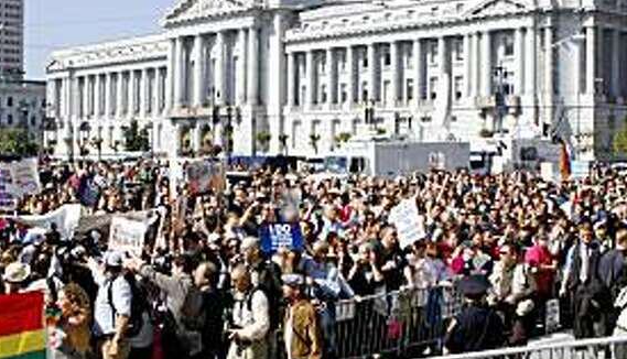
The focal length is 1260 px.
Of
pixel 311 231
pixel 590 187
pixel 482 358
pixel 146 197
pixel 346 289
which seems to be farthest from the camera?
pixel 590 187

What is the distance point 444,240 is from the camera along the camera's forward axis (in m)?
16.2

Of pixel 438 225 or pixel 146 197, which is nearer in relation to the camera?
pixel 438 225

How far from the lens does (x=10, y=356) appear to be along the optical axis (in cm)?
872

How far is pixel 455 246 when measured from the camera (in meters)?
16.0

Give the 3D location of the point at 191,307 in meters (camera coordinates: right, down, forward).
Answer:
(-1.03, 1.08, 10.61)

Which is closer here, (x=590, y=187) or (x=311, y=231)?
(x=311, y=231)

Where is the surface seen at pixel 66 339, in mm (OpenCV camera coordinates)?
(-1709, 1112, 8646)

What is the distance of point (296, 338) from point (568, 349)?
198cm

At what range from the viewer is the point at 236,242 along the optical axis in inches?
565

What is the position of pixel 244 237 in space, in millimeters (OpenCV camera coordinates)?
(-823, 686, 14933)

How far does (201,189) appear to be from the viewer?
74.2 feet

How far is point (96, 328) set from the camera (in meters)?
9.64

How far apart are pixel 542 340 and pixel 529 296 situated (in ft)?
8.72

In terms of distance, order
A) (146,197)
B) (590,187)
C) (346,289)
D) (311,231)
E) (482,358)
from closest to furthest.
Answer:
(482,358)
(346,289)
(311,231)
(146,197)
(590,187)

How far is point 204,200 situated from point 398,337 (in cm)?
1207

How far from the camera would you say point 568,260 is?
15055 millimetres

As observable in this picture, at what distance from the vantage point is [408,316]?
45.3 feet

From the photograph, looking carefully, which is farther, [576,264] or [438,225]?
[438,225]

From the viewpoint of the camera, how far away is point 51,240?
1422 cm

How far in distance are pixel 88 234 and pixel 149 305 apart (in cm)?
679

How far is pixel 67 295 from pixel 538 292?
23.9 feet

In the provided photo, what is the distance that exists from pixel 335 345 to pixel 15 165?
209 inches
